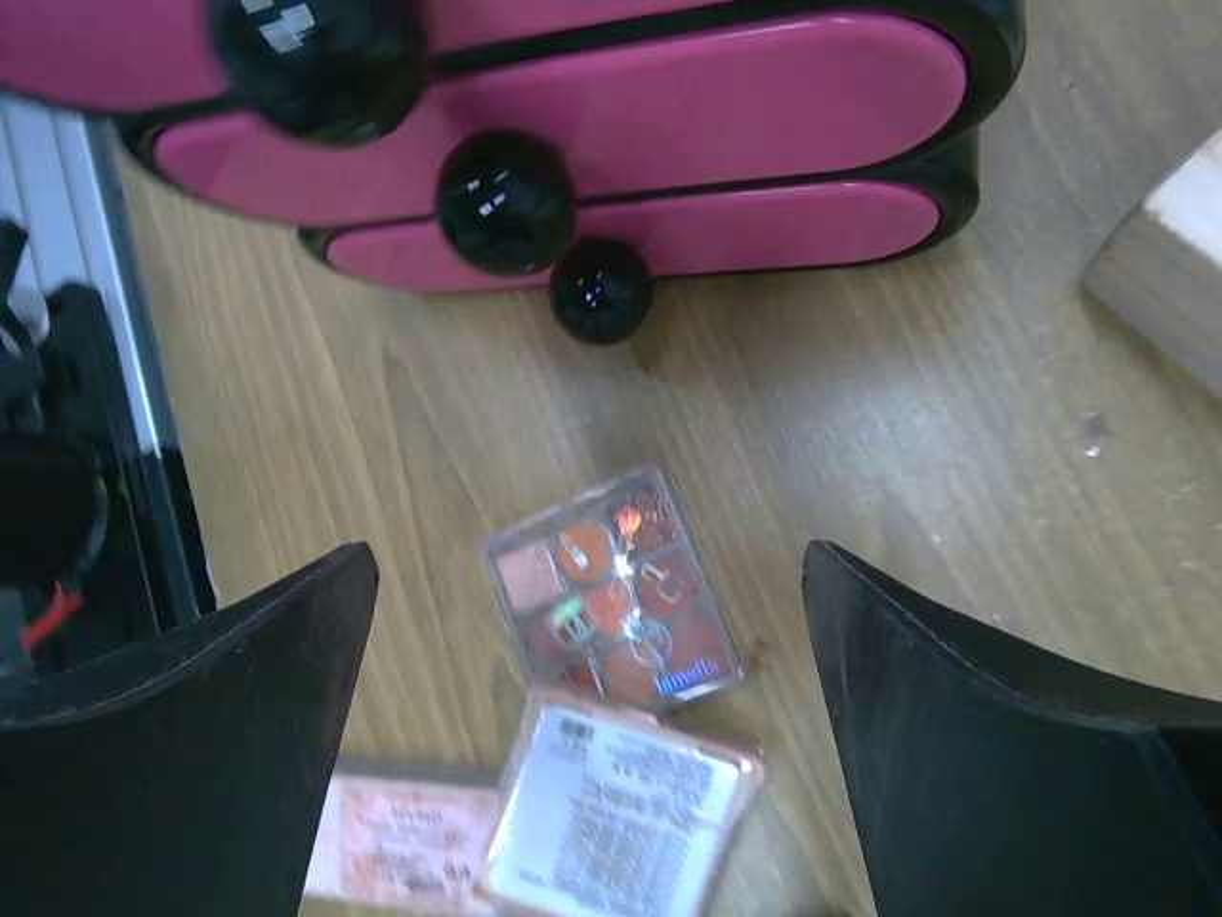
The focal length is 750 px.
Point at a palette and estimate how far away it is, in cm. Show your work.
Location: (604, 593)
Opposite edges: (569, 501), (648, 708)
Apparent span = √((648 - 569)² + (708 - 501)²) = 222 px
Physical span ≈ 6.8 cm
Depth = focal length × physical span / apparent span = 750 × 6.8 / 222 = 23.0 cm
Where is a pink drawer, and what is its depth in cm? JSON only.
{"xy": [833, 90], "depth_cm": 13.4}
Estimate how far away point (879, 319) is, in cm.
22.4
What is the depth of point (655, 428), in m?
0.243
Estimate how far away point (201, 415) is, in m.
0.305
